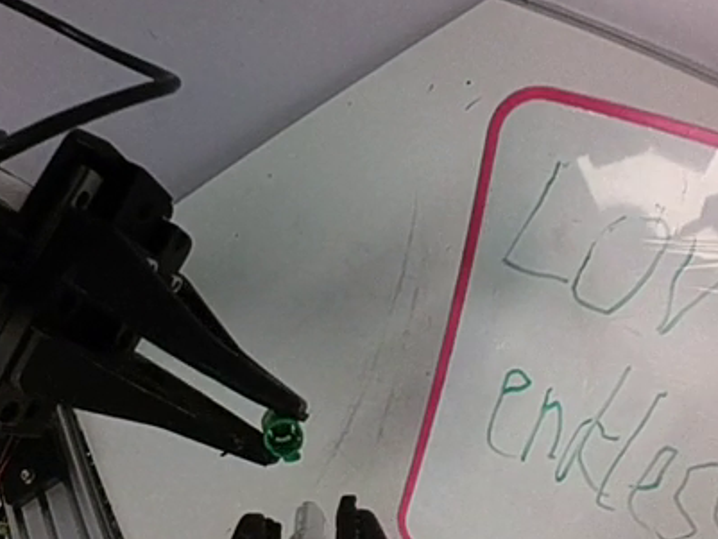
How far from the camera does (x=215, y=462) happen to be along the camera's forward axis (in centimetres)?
46.4

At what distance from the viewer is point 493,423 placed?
0.977 ft

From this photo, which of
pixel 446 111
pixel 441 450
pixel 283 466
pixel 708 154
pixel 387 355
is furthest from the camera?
pixel 446 111

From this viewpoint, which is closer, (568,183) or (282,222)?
(568,183)

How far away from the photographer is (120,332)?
0.540 ft

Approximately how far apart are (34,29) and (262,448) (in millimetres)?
527

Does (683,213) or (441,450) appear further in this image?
(441,450)

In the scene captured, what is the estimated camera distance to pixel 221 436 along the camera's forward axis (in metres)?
0.17

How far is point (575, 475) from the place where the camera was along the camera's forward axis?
0.892 feet

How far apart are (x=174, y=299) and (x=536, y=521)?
0.738 ft

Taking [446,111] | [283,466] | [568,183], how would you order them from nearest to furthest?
[568,183] → [283,466] → [446,111]

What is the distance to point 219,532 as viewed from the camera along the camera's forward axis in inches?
16.76

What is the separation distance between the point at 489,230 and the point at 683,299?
0.305 feet

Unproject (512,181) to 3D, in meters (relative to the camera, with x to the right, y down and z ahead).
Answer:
(0.068, -0.038, 0.263)

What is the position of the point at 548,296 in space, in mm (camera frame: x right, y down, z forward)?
(84, 12, 264)

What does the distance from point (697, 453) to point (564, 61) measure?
532mm

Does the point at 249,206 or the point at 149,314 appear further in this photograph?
the point at 249,206

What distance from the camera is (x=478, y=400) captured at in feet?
0.99

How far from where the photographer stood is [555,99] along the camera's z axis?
24.0 centimetres

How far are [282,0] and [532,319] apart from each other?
0.52m

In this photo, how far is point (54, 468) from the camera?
47.7cm

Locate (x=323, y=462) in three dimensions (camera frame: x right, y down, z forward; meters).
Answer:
(-0.025, 0.143, 0.442)

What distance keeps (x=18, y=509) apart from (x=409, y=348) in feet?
1.22
